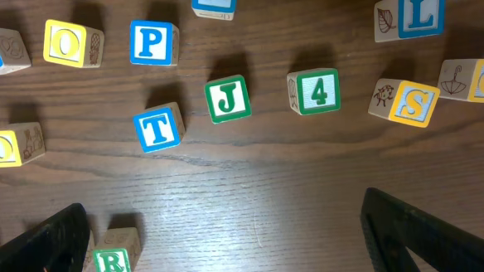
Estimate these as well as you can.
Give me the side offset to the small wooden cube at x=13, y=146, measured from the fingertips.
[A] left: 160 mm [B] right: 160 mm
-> [A]
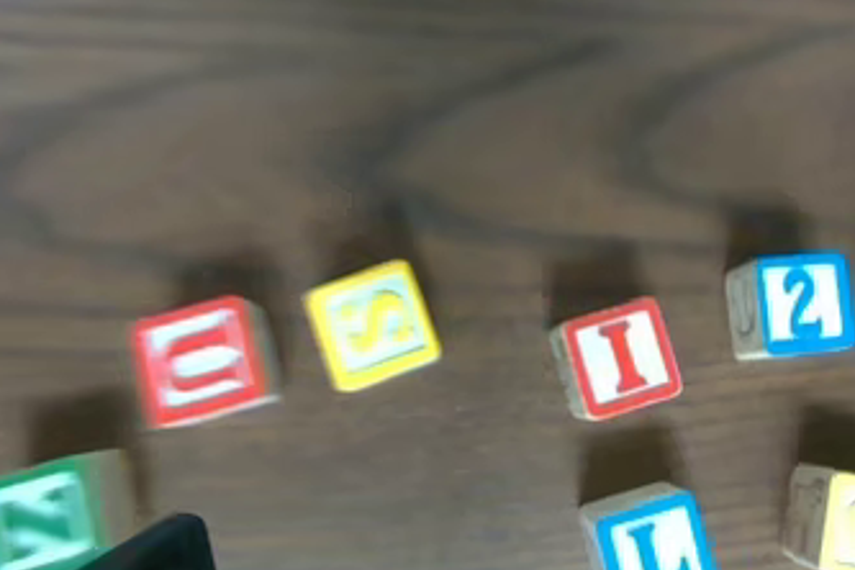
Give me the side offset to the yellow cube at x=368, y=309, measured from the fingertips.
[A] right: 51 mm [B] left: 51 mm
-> [B]
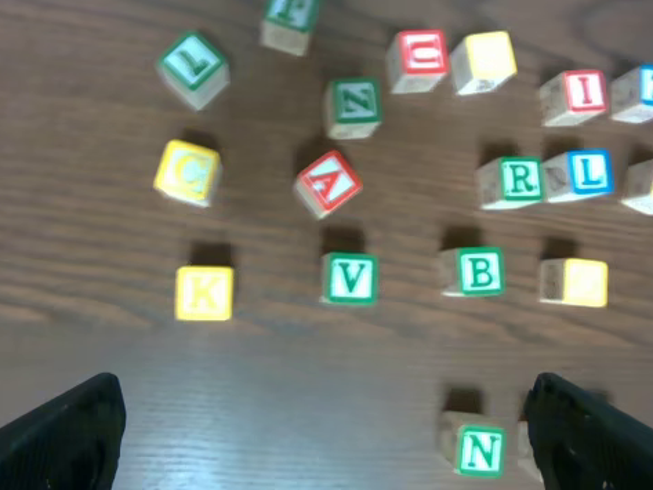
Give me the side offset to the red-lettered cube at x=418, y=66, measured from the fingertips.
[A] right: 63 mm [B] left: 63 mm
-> [A]
